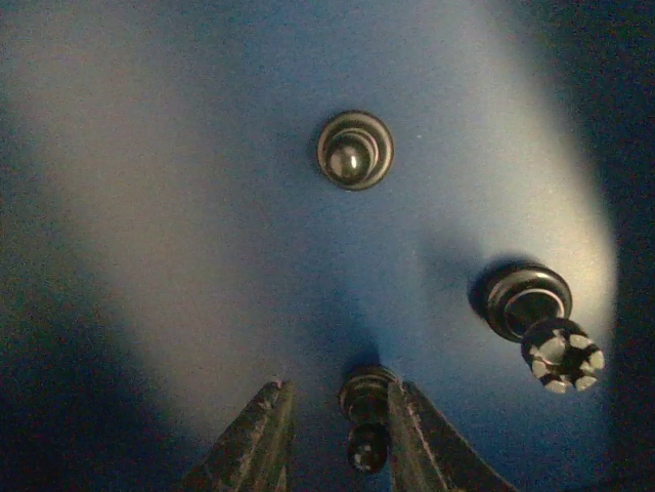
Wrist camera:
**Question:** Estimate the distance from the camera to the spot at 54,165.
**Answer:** Close to 10.1 cm.

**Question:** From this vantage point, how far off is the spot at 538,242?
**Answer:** 9.2 cm, roughly.

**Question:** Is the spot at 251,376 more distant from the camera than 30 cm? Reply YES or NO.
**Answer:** NO

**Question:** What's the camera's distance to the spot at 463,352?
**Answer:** It's roughly 10.1 cm from the lens.

